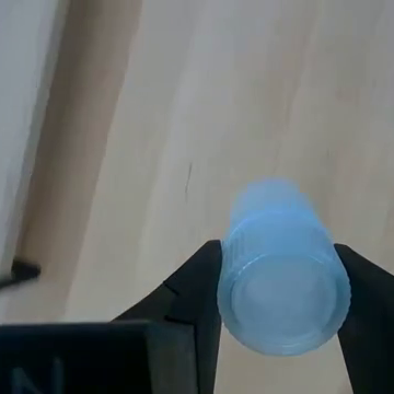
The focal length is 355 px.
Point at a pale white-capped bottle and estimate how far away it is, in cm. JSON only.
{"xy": [278, 271], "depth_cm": 8.5}
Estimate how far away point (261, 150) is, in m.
0.286
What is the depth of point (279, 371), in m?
0.284
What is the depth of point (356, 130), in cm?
28.1
